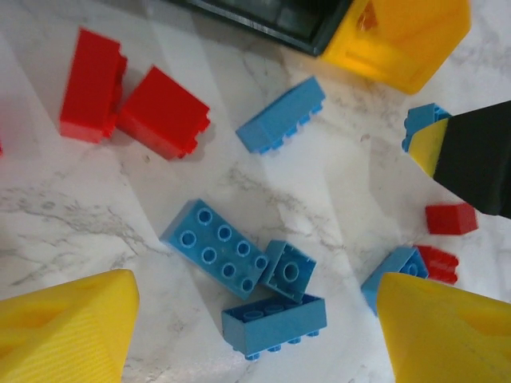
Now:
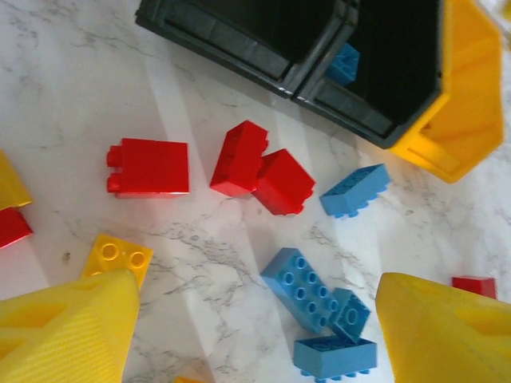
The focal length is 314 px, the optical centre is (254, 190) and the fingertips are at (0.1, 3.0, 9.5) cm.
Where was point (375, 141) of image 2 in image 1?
[300, 48]
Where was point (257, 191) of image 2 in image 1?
[133, 132]
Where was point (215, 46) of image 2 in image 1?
out of view
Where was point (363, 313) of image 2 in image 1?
[307, 267]
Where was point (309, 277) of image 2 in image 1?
[219, 233]
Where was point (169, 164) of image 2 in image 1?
out of view
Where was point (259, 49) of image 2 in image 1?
out of view
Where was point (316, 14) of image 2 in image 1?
out of view
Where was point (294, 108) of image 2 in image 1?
[183, 17]
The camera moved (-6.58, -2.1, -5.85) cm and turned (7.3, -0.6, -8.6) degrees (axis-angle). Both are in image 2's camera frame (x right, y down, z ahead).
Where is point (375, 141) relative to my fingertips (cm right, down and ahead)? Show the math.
Same point in image 1: (300, 48)
Lens distortion: small
With the camera's turn undone = (300, 48) rotated by (-7.3, 0.6, 8.6) degrees = (318, 102)
Parallax in x = 318 − 375 = -57 px
Pixels from centre = 318 − 254 = 64 px
Depth = (focal length × move right − pixels from centre × move ahead) ÷ parallax = (314 × (-6.58) − 64 × (-5.85)) ÷ (-57) = (-2066.12 − (-374.4)) ÷ (-57) = -1691.72 ÷ (-57) = 29.7 cm
Right of the camera = (x − centre x) × depth ÷ focal length = (375 − 254) × 29.7 ÷ 314 = 11.4 cm
Down from the camera = (y − centre y) × depth ÷ focal length = (141 − 190) × 29.7 ÷ 314 = -4.6 cm
Offset = (right, down, depth) − fingertips = (11.4, -4.6, 29.7) − (0.1, 3.0, 9.5) = (11.3, -7.6, 20.2) cm
Is that point where the fingertips would close? no
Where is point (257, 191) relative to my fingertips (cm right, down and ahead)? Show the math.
Same point in image 1: (133, 132)
Lens distortion: small
With the camera's turn undone = (133, 132) rotated by (-7.3, 0.6, 8.6) degrees = (146, 156)
Parallax in x = 146 − 257 = -111 px
Pixels from centre = 146 − 254 = -108 px
Depth = (focal length × move right − pixels from centre × move ahead) ÷ parallax = (314 × (-6.58) − (-108) × (-5.85)) ÷ (-111) = (-2066.12 − 631.8) ÷ (-111) = -2697.92 ÷ (-111) = 24.3 cm
Right of the camera = (x − centre x) × depth ÷ focal length = (257 − 254) × 24.3 ÷ 314 = 0.2 cm
Down from the camera = (y − centre y) × depth ÷ focal length = (191 − 190) × 24.3 ÷ 314 = 0.1 cm
Offset = (right, down, depth) − fingertips = (0.2, 0.1, 24.3) − (0.1, 3.0, 9.5) = (0.1, -2.9, 14.8) cm
Is that point where the fingertips would close? no
